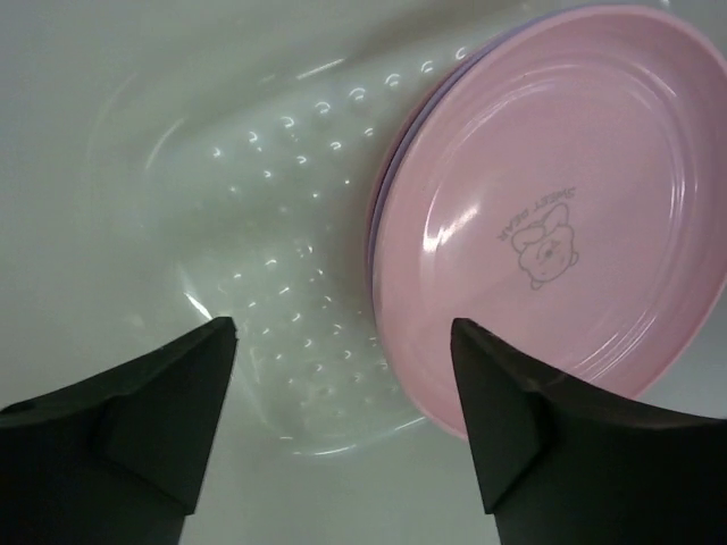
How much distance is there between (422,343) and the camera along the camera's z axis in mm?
212

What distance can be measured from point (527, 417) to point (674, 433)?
40mm

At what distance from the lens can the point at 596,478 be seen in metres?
0.061

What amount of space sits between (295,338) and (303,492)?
0.353 feet

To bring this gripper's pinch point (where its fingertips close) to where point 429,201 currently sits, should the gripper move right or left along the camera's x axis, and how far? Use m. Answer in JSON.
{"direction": "right", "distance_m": 0.034}

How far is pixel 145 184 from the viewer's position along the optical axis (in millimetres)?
193

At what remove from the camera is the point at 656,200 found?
0.788 feet

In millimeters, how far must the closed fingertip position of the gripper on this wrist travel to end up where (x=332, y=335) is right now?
94

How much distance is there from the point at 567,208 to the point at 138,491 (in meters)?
0.225

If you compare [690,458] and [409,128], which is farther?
[409,128]

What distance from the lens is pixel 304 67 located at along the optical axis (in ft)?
0.626

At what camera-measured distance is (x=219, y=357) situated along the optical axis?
13.1cm

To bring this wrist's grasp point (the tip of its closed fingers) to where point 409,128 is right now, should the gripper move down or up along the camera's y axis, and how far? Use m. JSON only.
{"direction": "up", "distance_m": 0.075}

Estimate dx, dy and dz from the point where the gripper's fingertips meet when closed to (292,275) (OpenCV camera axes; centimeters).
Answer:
(-3.1, -1.8, 7.5)

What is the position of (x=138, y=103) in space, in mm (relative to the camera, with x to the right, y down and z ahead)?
(-94, -72, 182)

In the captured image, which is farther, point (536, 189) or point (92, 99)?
point (536, 189)

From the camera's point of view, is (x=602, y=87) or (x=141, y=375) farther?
(x=602, y=87)

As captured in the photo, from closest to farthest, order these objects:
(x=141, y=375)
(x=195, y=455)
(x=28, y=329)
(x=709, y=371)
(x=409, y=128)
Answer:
(x=141, y=375) → (x=195, y=455) → (x=409, y=128) → (x=28, y=329) → (x=709, y=371)

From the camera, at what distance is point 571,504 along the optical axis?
0.069 metres

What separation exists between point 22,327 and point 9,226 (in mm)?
48

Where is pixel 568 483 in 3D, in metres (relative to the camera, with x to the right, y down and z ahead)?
(0.031, 0.032, 0.068)

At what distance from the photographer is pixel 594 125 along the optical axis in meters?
0.216

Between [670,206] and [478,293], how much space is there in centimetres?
11.9

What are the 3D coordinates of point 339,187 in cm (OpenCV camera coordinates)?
(-1.3, -4.4, 21.3)

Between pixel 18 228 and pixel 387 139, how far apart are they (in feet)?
0.546

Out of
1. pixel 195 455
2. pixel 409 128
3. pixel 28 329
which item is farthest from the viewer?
pixel 28 329

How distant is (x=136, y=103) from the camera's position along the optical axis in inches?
7.15
